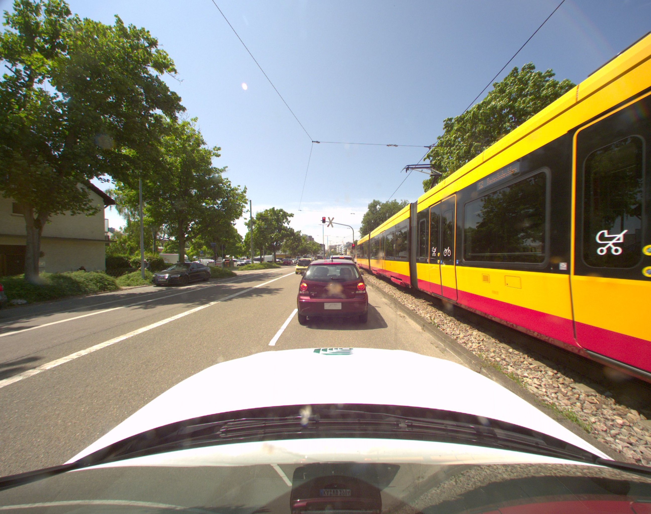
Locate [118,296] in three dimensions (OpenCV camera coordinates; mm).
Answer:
(-9818, 1892, 11299)

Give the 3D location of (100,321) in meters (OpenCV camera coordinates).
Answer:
(-5.78, 1.65, 6.14)

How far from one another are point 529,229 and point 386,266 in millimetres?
9558

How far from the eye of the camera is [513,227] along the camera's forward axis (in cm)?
354

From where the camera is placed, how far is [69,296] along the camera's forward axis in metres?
11.0

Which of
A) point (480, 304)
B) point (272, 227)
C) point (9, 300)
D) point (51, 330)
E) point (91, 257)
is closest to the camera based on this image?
point (480, 304)

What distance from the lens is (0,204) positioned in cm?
1459

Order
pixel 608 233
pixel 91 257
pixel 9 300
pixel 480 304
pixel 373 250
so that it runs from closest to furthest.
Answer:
1. pixel 608 233
2. pixel 480 304
3. pixel 9 300
4. pixel 373 250
5. pixel 91 257

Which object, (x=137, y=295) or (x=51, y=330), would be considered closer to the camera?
(x=51, y=330)

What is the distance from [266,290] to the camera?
11.3 m

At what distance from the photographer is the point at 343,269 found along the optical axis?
6185mm

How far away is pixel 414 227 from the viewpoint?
8.32 meters

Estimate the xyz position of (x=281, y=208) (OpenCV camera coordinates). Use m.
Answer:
(-10.08, -9.56, 50.37)

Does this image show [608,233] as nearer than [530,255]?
Yes

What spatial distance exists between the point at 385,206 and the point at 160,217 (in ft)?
193

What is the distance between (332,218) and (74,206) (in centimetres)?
2221

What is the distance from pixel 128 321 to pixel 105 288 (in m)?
9.53

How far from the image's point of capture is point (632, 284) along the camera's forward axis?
2.14m

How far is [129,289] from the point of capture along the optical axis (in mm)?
13851

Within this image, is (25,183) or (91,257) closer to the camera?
(25,183)

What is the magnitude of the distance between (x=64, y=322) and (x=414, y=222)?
33.6ft

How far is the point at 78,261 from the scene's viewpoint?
18.5 metres

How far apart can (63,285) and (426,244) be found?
50.9ft
